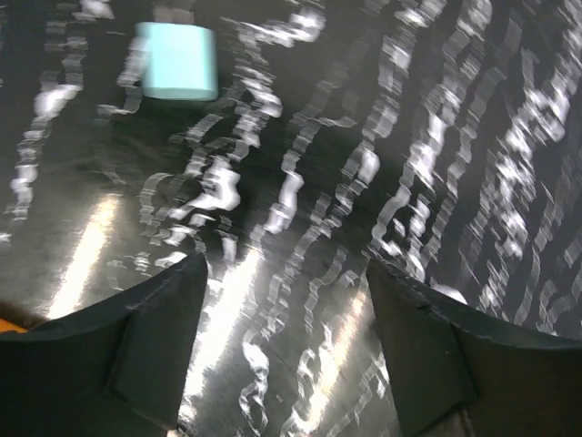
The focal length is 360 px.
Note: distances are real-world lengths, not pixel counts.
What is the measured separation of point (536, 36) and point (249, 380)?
43.5 centimetres

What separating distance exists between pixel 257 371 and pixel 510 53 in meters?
0.389

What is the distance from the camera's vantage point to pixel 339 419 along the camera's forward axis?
1.041 feet

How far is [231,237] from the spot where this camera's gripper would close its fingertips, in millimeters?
138

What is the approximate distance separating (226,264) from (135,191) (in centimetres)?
8.6

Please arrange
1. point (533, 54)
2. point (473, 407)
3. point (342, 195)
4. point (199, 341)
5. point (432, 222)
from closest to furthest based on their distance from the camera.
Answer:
point (473, 407)
point (199, 341)
point (342, 195)
point (432, 222)
point (533, 54)

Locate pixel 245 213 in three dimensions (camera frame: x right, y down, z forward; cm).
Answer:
(-3.7, -0.7, 28.2)

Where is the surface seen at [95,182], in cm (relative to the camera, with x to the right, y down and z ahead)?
(-13.9, -2.8, 24.9)

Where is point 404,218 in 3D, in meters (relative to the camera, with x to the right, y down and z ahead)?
(0.103, -0.003, 0.326)

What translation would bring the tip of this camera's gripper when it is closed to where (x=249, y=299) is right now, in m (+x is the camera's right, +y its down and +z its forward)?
(-0.033, 0.043, 0.137)

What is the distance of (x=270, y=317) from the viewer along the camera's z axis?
29.3 centimetres

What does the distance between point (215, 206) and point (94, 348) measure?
21.4cm

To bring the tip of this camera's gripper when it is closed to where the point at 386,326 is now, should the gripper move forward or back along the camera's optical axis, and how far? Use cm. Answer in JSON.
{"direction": "back", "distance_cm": 2.1}

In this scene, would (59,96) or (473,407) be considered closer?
(473,407)

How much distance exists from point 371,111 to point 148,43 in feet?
0.600

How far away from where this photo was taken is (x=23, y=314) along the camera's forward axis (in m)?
0.240

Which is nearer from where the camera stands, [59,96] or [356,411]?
[59,96]

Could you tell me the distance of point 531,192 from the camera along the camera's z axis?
371 millimetres

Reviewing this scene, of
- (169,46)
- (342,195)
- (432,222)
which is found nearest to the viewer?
(169,46)

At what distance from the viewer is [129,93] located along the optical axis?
25.2cm

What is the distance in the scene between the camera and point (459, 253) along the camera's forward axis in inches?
13.65

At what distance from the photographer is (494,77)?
34.8 cm

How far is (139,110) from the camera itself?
25.5 centimetres

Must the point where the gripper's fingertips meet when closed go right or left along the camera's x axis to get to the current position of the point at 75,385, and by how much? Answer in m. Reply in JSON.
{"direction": "left", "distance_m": 0.035}

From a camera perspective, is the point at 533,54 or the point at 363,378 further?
the point at 533,54

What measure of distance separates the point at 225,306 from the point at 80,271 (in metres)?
0.107

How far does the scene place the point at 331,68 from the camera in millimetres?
297
